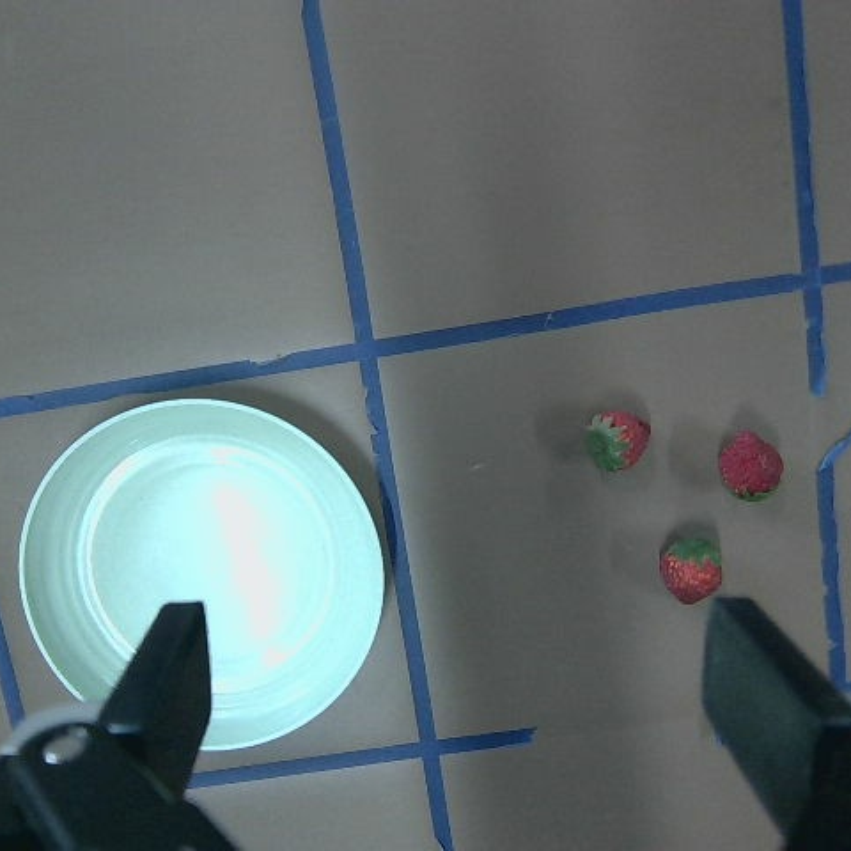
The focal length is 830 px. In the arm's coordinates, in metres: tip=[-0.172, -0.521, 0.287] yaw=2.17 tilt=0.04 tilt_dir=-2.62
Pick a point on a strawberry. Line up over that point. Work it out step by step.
Strawberry: pixel (690, 562)
Spot straight below the gripper: (427, 402)
Error right in the image ≈ 0.139 m
Error up in the image ≈ -0.084 m
Image right, in the arm's axes = (cos(yaw), sin(yaw)) = (cos(2.17), sin(2.17)) = (-0.564, 0.826)
Image up, in the arm's axes = (-sin(yaw), cos(yaw)) = (-0.826, -0.564)
Move = error right × image right + error up × image up = 0.139 × (-0.564, 0.826) + (-0.084) × (-0.826, -0.564) = (-0.009, 0.162) m
New position = tip + move = (-0.172, -0.521) + (-0.009, 0.162) = (-0.181, -0.359) m
Length of the move = √((-0.009)² + 0.162²) = 0.162 m
Lined up before the move (within 0.02 m)? 0.162 ≥ 0.02, so no
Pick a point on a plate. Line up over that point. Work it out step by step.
Plate: pixel (206, 500)
Spot straight below the gripper: (427, 402)
Error right in the image ≈ -0.123 m
Error up in the image ≈ -0.053 m
Image right, in the arm's axes = (cos(yaw), sin(yaw)) = (cos(2.17), sin(2.17)) = (-0.564, 0.826)
Image up, in the arm's axes = (-sin(yaw), cos(yaw)) = (-0.826, -0.564)
Move = error right × image right + error up × image up = -0.123 × (-0.564, 0.826) + (-0.053) × (-0.826, -0.564) = (0.113, -0.072) m
New position = tip + move = (-0.172, -0.521) + (0.113, -0.072) = (-0.059, -0.593) m
Length of the move = √(0.113² + (-0.072)²) = 0.134 m
Lined up before the move (within 0.02 m)? 0.134 ≥ 0.02, so no
